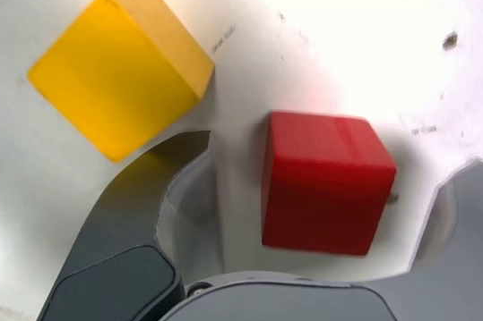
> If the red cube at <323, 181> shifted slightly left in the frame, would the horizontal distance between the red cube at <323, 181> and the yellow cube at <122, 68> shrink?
Yes.
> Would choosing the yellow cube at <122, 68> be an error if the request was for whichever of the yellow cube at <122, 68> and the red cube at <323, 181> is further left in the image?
No.
